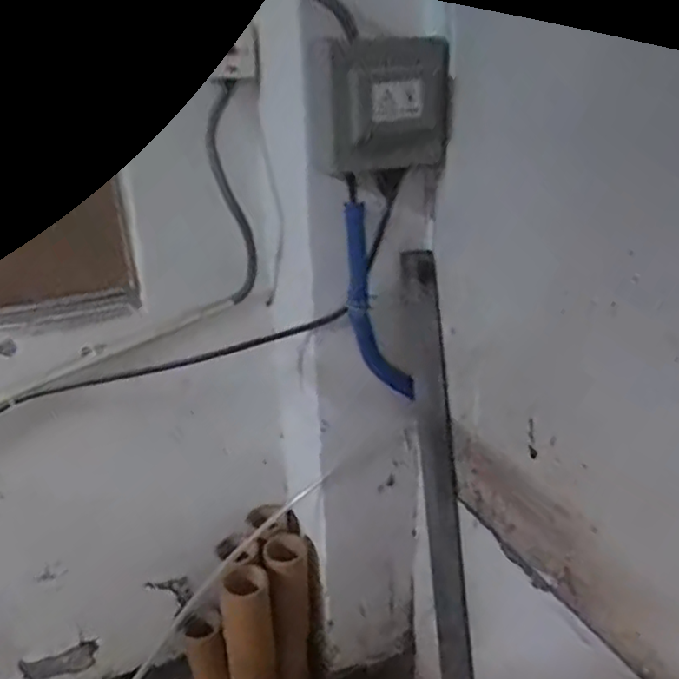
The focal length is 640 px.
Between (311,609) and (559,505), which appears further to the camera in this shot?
(311,609)

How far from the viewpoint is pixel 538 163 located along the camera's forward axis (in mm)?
740

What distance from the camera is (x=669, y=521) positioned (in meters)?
0.738

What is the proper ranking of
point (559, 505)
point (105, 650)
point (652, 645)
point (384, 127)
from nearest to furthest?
1. point (652, 645)
2. point (559, 505)
3. point (384, 127)
4. point (105, 650)

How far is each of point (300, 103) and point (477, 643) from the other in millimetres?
987

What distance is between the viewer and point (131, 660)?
4.483ft

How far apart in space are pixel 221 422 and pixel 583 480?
78.5 centimetres

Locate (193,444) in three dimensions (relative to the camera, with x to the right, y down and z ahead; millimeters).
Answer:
(-317, 227, 1378)

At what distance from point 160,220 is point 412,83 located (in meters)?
0.515

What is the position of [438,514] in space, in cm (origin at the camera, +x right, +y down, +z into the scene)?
(18.0, 31.9, 116.0)

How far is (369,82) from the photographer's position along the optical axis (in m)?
0.934

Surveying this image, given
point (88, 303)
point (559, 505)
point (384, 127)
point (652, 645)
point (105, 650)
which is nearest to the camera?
point (652, 645)

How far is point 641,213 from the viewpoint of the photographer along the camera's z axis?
57.2cm

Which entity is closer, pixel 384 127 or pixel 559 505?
pixel 559 505

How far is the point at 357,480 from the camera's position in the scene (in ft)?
4.099

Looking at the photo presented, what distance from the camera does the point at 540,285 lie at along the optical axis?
0.877m

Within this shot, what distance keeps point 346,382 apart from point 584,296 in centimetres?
49.1

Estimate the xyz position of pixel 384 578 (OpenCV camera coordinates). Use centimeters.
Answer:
(9.5, 50.7, 134.7)

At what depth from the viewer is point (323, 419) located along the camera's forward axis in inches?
46.72

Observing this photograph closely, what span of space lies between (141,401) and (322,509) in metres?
0.440

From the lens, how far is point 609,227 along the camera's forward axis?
2.150ft

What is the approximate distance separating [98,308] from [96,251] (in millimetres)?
108

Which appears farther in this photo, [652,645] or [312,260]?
[312,260]
